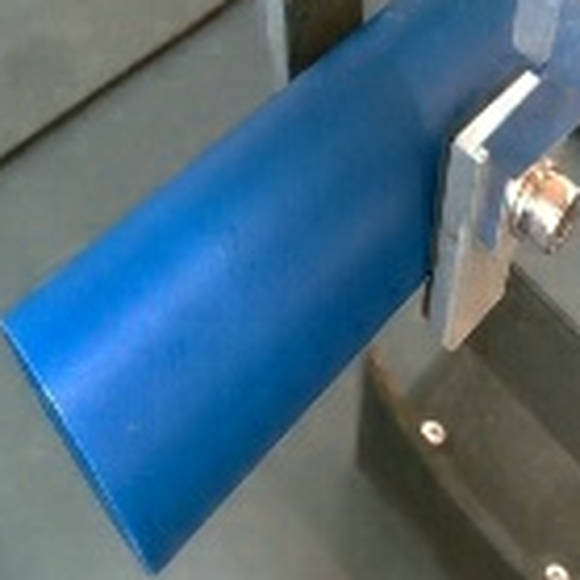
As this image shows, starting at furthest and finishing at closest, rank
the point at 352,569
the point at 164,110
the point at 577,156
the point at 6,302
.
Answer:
the point at 164,110
the point at 577,156
the point at 6,302
the point at 352,569

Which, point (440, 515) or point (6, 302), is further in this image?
point (6, 302)

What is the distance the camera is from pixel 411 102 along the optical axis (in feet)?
0.418

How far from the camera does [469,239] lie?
0.118m

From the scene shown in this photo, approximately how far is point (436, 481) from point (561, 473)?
8.7cm

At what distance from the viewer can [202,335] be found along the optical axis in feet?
0.344

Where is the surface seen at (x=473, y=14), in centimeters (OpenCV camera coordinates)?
(3.9, -4.4, 13.9)

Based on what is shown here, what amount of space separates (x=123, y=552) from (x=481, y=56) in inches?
9.52

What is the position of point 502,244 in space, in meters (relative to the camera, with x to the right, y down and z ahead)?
(0.040, -0.006, 0.120)

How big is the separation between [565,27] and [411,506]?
0.216m

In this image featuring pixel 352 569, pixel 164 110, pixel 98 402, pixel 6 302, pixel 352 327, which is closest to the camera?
pixel 98 402

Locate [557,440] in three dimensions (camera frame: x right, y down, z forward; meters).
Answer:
(0.133, 0.056, 0.312)

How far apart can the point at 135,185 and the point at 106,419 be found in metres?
0.321

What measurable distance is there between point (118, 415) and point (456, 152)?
0.064 m

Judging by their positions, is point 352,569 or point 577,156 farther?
point 577,156

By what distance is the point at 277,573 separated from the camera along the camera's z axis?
0.297m

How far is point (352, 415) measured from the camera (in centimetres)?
33.1

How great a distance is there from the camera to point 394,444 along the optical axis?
27.3cm

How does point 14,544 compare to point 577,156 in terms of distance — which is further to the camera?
point 577,156

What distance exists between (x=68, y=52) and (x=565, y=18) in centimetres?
37.8

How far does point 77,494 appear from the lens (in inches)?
12.55

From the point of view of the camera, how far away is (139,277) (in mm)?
106

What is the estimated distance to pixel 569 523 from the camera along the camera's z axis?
0.293 metres
